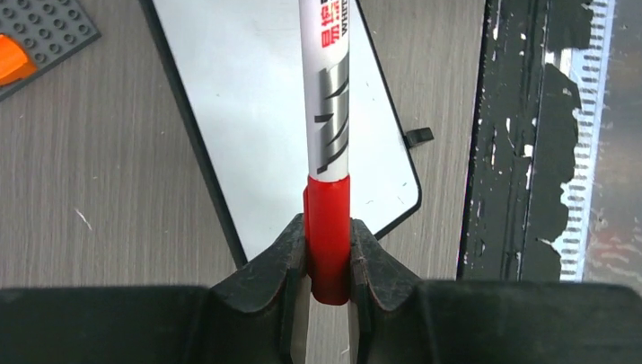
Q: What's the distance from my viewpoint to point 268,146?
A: Roughly 233 mm.
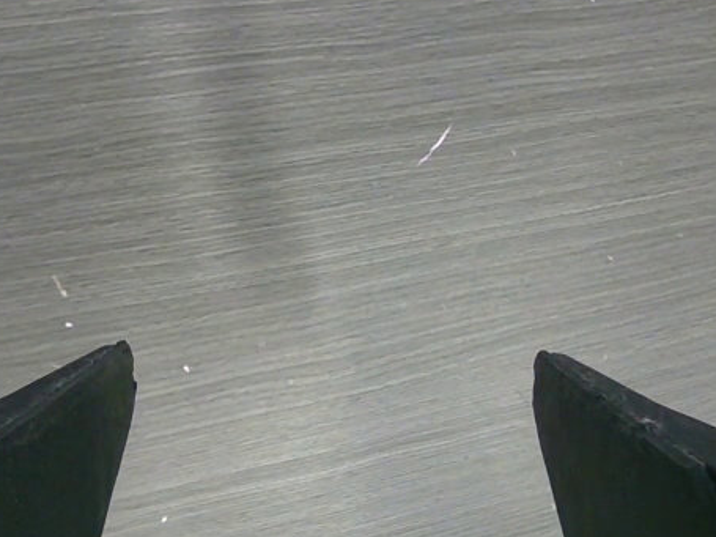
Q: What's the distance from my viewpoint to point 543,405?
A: Roughly 145 mm.
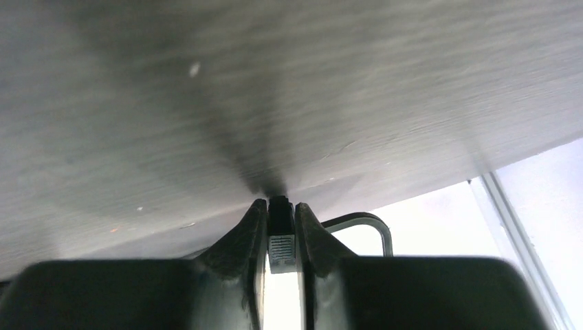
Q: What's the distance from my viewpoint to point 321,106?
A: Roughly 73 mm.
